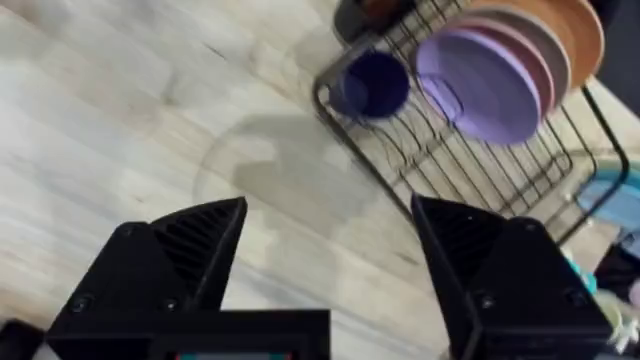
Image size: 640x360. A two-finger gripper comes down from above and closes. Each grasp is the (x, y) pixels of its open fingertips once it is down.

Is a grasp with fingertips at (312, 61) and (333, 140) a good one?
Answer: No

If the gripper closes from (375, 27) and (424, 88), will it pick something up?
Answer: No

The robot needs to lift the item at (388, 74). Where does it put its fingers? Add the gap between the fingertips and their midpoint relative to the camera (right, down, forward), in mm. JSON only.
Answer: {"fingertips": [[339, 60], [357, 127]], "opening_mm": 90, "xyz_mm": [32, -107, 484]}

